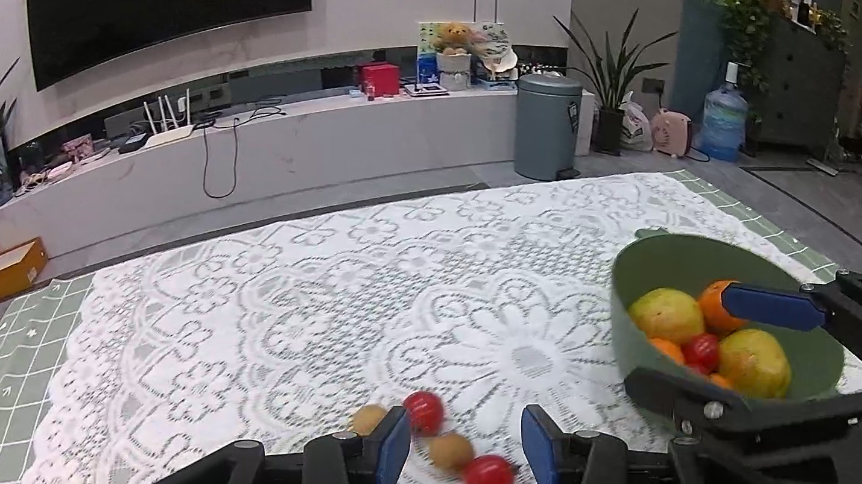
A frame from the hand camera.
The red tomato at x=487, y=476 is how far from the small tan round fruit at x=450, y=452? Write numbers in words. three centimetres
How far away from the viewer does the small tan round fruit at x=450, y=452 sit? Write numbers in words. twenty-six centimetres
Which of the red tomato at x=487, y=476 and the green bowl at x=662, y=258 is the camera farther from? the green bowl
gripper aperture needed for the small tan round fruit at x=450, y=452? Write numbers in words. three centimetres
